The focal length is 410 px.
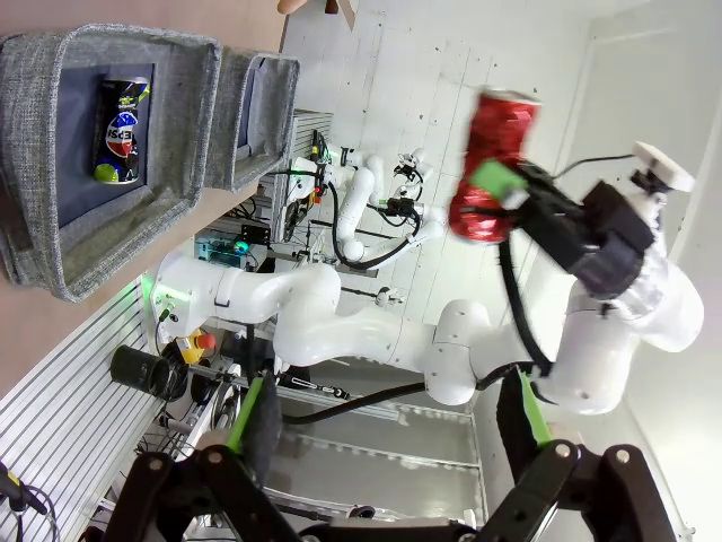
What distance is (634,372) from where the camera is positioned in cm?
188.0

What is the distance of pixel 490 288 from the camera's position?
3869 mm

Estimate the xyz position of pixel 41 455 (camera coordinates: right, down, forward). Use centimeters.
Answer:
(-52.4, 28.8, 46.0)

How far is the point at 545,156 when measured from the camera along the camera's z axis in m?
3.255

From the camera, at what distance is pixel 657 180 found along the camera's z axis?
29.1 centimetres

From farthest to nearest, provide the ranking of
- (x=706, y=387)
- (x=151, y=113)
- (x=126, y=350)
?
(x=706, y=387), (x=126, y=350), (x=151, y=113)

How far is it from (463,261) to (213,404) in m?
3.056

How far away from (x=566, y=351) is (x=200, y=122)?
0.529m

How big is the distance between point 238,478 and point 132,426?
3.033 feet

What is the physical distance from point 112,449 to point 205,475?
855 mm

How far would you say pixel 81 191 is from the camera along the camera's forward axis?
0.344m

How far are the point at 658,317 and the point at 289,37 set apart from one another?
3.538 meters

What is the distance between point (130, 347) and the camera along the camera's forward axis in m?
0.751

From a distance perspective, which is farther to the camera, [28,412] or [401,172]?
[401,172]

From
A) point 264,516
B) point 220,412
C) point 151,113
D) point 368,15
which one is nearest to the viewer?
point 264,516

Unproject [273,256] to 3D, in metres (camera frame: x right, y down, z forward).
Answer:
(-0.594, -0.129, 2.577)

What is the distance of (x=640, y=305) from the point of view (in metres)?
0.337

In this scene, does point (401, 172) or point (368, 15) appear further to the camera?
point (368, 15)

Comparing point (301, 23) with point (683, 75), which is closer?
point (683, 75)

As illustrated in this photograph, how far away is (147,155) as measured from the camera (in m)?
0.450

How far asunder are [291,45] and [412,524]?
12.087 feet

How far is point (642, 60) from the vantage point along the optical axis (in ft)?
6.558

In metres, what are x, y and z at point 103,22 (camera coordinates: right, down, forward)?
(-0.264, -0.255, 0.290)
